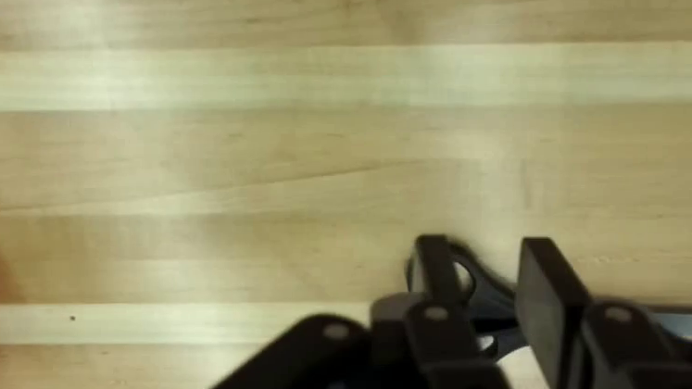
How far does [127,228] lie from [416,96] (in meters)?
0.15

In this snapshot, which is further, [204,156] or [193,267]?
[193,267]

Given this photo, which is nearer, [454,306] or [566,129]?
[454,306]

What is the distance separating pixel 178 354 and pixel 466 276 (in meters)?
0.16

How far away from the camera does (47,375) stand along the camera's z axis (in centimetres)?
37.8

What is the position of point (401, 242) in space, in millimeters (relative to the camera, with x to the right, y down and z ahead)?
(27, 23, 329)

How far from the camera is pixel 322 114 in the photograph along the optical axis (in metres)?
0.30

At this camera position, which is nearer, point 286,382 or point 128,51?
point 286,382

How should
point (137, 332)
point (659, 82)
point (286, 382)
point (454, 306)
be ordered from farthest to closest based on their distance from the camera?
1. point (137, 332)
2. point (659, 82)
3. point (454, 306)
4. point (286, 382)

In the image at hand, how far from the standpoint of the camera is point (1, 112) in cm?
30.8

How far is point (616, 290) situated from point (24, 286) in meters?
0.30

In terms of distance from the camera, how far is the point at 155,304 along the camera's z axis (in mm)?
352

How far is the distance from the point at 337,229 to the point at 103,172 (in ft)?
0.37

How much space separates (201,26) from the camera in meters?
0.29

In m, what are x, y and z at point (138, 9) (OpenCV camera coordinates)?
(-0.085, -0.076, 0.284)

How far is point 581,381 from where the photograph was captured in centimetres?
13.0

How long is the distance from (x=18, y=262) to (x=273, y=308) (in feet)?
0.42

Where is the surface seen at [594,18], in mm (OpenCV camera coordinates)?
(102, -73, 279)

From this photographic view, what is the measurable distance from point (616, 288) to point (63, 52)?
281 mm

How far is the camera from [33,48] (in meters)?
0.29

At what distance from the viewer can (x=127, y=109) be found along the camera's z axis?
304 millimetres

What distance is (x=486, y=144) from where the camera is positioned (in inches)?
12.01

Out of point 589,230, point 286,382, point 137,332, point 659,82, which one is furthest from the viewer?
point 137,332
